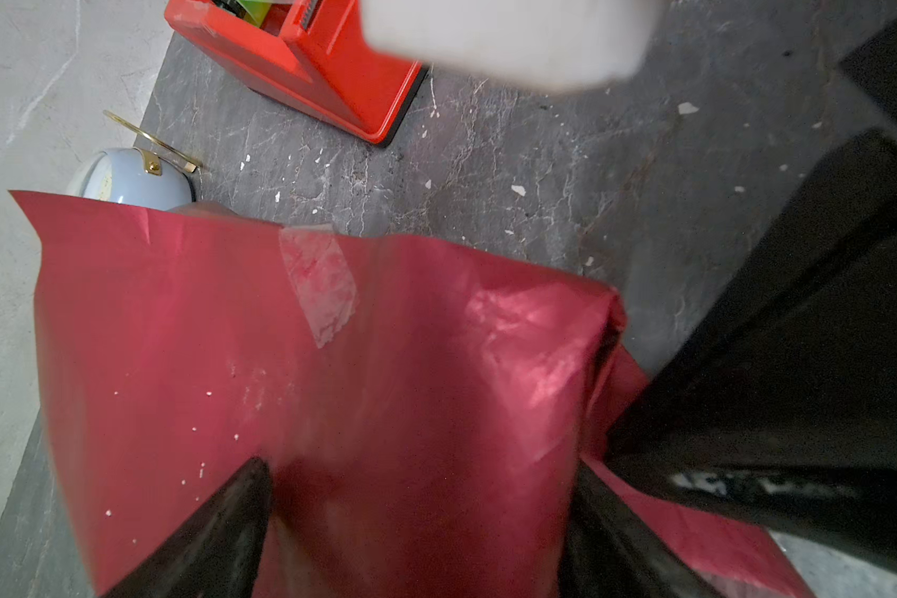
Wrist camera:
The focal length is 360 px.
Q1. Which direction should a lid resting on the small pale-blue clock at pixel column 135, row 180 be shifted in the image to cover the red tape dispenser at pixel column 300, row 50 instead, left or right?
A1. right

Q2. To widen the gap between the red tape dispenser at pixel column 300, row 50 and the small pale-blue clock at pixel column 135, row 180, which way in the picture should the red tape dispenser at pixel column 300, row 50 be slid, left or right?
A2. right

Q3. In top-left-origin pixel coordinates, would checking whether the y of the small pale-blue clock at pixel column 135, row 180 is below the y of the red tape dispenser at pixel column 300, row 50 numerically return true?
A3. no

